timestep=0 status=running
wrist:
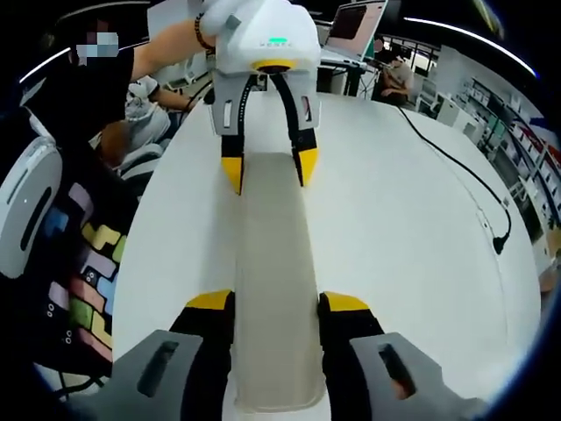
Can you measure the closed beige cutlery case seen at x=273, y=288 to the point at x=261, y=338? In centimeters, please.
3.2 cm
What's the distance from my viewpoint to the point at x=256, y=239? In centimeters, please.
12.8 cm
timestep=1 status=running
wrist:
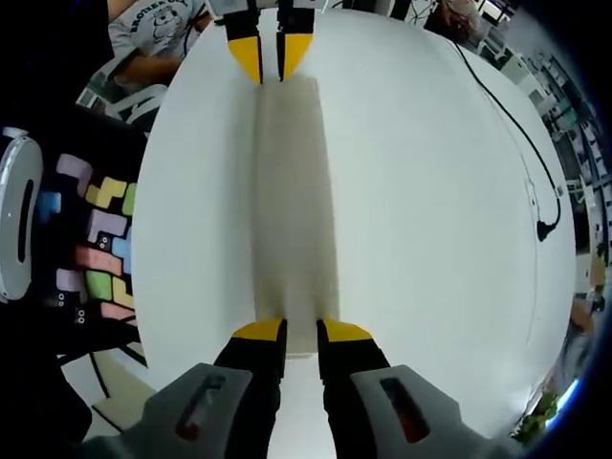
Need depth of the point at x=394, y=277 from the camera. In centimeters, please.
15.3 cm
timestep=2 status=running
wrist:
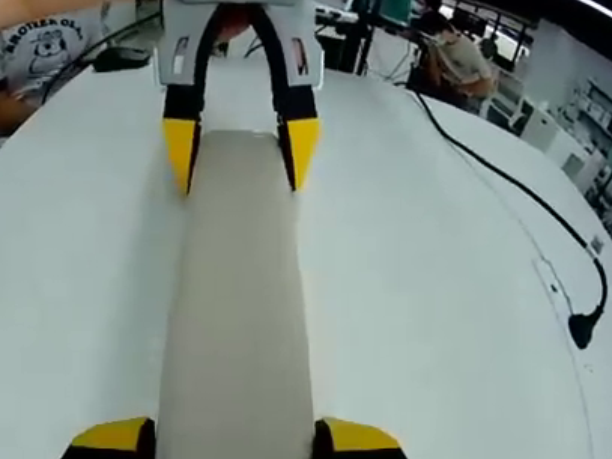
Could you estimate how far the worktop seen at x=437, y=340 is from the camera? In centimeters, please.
17.8 cm
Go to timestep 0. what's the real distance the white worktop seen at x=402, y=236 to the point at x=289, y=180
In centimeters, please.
14.6 cm
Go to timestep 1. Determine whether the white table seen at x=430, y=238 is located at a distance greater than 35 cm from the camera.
no
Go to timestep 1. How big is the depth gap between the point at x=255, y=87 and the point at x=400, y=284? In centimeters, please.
3.0 cm
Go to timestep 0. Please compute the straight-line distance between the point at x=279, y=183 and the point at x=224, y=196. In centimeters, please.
7.4 cm
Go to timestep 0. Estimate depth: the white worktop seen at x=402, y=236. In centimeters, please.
17.8 cm
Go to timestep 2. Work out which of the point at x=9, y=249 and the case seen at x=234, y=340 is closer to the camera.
the case seen at x=234, y=340
